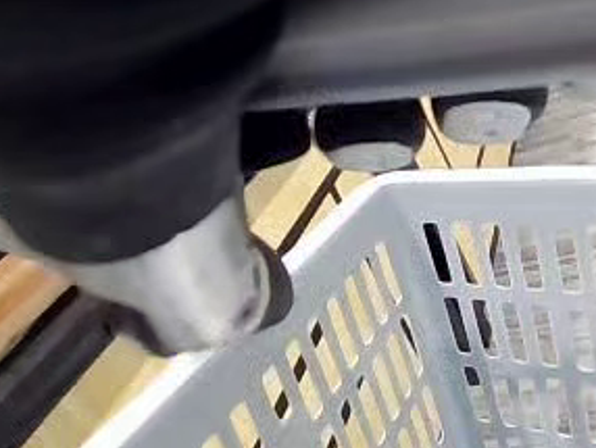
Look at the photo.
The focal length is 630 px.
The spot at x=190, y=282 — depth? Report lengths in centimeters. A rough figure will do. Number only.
9

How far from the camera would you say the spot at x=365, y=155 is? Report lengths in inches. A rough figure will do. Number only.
5

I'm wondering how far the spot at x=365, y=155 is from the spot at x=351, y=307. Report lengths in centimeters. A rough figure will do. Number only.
17

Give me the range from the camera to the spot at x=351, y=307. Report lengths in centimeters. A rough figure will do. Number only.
28

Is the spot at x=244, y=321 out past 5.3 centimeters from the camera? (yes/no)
yes

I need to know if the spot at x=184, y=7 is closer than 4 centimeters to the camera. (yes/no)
no

